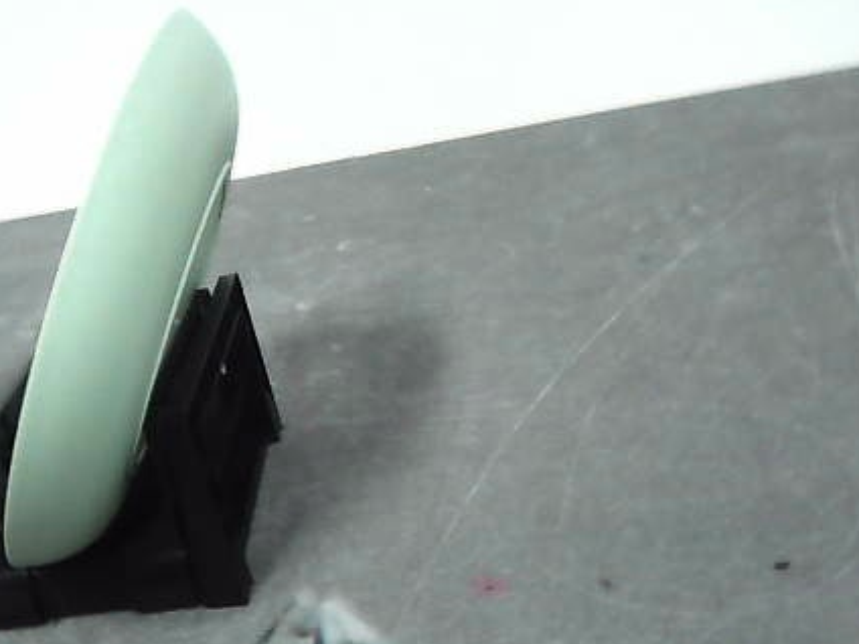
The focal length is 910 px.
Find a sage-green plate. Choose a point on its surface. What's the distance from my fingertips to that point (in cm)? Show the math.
Where the fingertips would meet: pixel (319, 623), depth ≈ 13.4 cm
Sage-green plate: pixel (144, 227), depth ≈ 24.4 cm
Ahead = object depth - fingertip depth = 24.4 - 13.4 = 11.0 cm
Right of the fingertips ≈ -4.7 cm
Down from the fingertips ≈ -8.5 cm
Total distance = sqrt(ahead^2 + right^2 + down^2) = sqrt(11.0^2 + (-4.7)^2 + (-8.5)^2) = 14.7 cm
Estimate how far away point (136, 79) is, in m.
0.245
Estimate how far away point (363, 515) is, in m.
0.353
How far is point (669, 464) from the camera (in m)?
0.338
